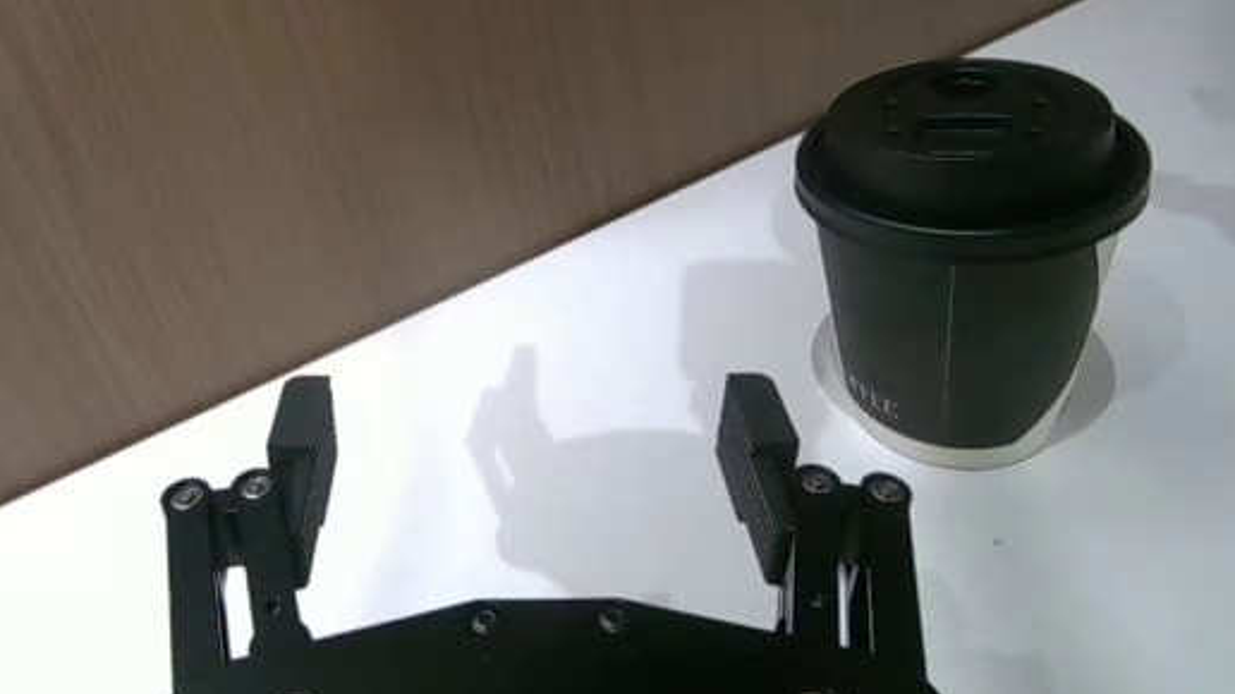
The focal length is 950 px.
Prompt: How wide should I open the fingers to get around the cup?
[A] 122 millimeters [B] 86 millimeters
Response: [B] 86 millimeters

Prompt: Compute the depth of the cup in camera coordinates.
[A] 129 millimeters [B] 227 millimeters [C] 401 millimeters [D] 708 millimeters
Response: [B] 227 millimeters

